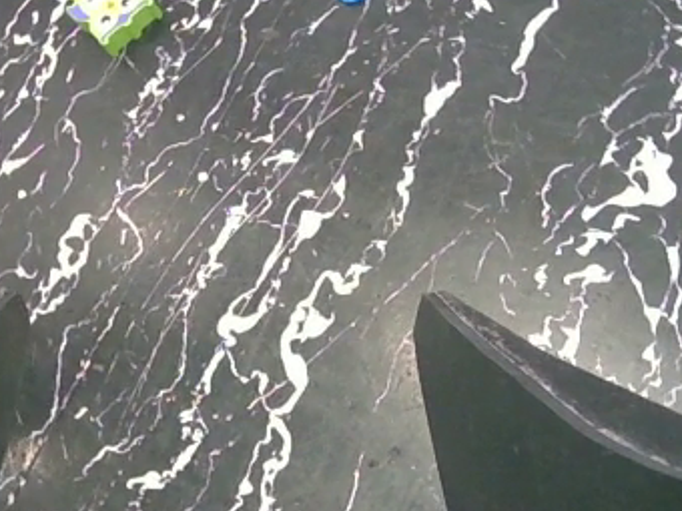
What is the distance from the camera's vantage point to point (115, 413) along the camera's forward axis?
467mm

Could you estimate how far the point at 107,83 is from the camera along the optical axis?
0.542 meters

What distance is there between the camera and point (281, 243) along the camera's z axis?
479mm

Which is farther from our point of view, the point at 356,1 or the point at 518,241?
the point at 356,1

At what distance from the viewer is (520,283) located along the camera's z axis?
44.5 centimetres

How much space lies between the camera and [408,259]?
1.513 ft

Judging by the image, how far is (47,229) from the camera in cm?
51.6

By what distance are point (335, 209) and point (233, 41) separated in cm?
14.8

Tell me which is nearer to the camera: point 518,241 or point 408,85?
point 518,241

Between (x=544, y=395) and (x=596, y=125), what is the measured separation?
0.394 meters

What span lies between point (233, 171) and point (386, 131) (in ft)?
0.326

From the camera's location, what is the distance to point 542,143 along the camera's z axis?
466 millimetres

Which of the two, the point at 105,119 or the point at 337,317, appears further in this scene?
the point at 105,119

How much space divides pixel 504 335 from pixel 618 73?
15.34 inches

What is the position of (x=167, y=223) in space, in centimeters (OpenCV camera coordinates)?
(-11.2, -2.1, 49.8)

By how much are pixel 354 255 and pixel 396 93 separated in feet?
0.353

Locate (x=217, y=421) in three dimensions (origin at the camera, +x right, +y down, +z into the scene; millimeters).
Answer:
(-72, 95, 454)

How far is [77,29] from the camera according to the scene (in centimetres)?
56.3

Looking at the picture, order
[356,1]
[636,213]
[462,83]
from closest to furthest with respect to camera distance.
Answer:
[636,213], [462,83], [356,1]

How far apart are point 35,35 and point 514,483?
1.857 ft

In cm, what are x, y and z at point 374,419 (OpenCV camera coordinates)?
(1.6, 8.8, 43.8)

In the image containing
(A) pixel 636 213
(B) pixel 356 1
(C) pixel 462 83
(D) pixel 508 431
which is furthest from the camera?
(B) pixel 356 1

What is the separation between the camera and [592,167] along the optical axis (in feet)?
1.498
